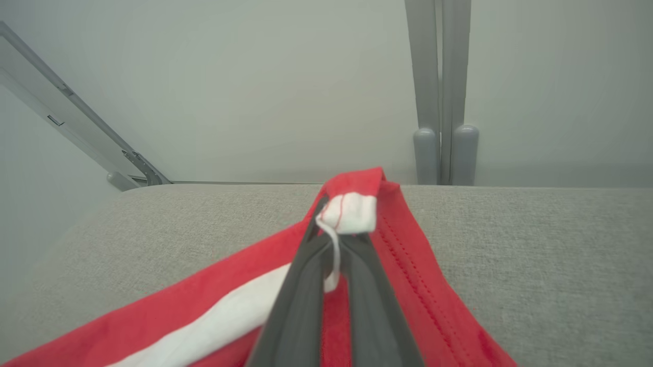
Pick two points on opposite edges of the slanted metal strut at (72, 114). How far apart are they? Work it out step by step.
Physical span ≈ 11.4 cm
Edges: (58, 130), (85, 102)
Span in pixels = √((85 − 58)² + (130 − 102)²) = 39 px
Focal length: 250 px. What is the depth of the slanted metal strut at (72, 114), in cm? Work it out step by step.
Depth = focal length × physical span / span in pixels = 250 × 11.4 / 39 = 73.1 cm
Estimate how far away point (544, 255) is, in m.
0.149
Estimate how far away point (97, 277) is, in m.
0.274
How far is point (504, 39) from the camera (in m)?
0.319
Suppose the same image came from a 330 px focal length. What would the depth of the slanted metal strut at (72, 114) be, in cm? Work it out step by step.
Depth = focal length × physical span / span in pixels = 330 × 11.4 / 39 = 96.5 cm
